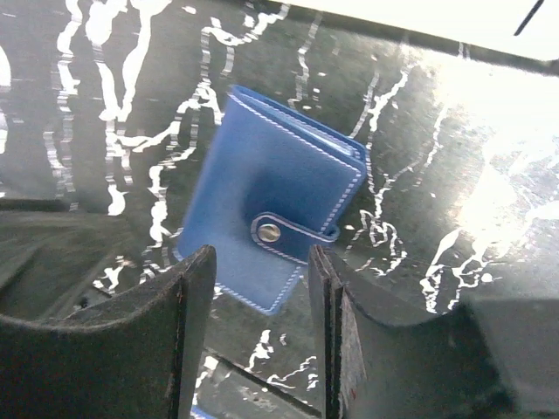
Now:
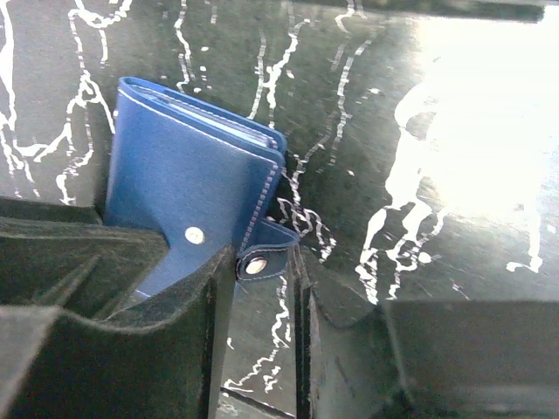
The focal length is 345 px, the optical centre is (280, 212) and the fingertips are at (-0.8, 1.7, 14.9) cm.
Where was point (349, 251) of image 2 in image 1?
[418, 265]
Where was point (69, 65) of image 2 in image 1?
[191, 72]
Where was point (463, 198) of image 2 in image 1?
[532, 227]
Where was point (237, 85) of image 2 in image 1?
[344, 108]
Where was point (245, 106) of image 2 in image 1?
[348, 127]
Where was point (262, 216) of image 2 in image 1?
[337, 219]
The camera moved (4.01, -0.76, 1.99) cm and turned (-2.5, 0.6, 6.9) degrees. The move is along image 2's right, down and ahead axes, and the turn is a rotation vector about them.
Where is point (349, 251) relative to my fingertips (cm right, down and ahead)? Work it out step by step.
In image 1: (418, 265)
Lens distortion: small
Corrected for the turn = (418, 265) rotated by (2.5, -0.6, -6.9) degrees = (418, 233)
Parallax in x = 418 - 349 = 69 px
Pixels from centre = 418 - 280 = 138 px
Depth = (focal length * move right - pixels from centre * move ahead) / parallax = (345 * 4.01 - 138 * 1.99) / 69 = (1383.45 - 274.62) / 69 = 1108.83 / 69 = 16.1 cm
Right of the camera = (x - centre x) * depth / focal length = (349 - 280) * 16.1 / 345 = 3.2 cm
Down from the camera = (y - centre y) * depth / focal length = (251 - 212) * 16.1 / 345 = 1.8 cm
Offset = (right, down, depth) - fingertips = (3.2, 1.8, 16.1) - (-0.8, 1.7, 14.9) = (4.0, 0.1, 1.2) cm
Between the fingers? maybe
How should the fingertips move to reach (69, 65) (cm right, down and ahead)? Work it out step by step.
In image 1: (191, 72)
Lens distortion: small
Corrected for the turn = (191, 72) rotated by (2.5, -0.6, -6.9) degrees = (168, 66)
Parallax in x = 168 - 69 = 99 px
Pixels from centre = 168 - 280 = -112 px
Depth = (focal length * move right - pixels from centre * move ahead) / parallax = (345 * 4.01 - (-112) * 1.99) / 99 = (1383.45 - (-222.88)) / 99 = 1606.33 / 99 = 16.2 cm
Right of the camera: about -10.1 cm
Down from the camera: about -7.0 cm
Offset = (right, down, depth) - fingertips = (-10.1, -7.0, 16.2) - (-0.8, 1.7, 14.9) = (-9.3, -8.7, 1.3) cm
Between the fingers? no
